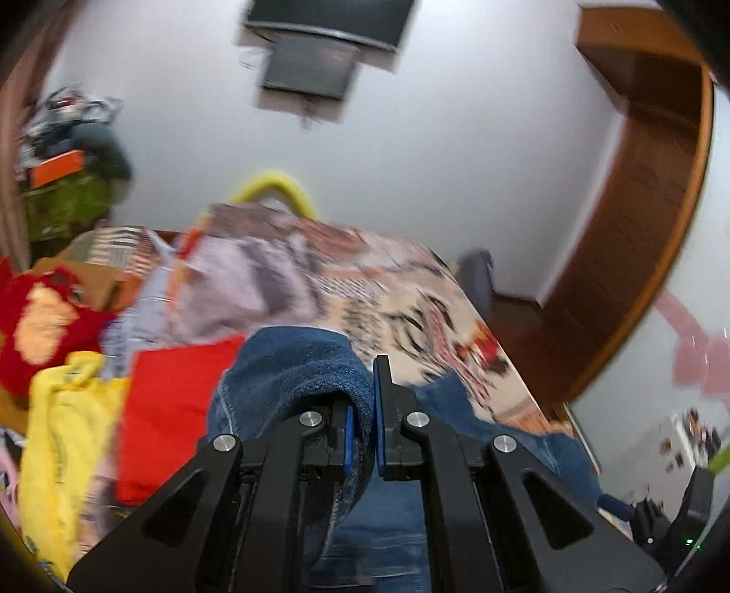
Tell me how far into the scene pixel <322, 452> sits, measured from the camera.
The depth is 6.9 cm.
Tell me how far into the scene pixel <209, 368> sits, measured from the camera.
The depth is 34.2 cm.
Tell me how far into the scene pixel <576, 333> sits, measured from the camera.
The depth is 162.8 cm.
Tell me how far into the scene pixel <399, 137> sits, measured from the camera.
The depth is 122.0 cm.
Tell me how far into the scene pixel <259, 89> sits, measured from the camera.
The depth is 96.0 cm.
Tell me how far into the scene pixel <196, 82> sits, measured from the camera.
The depth is 85.0 cm.
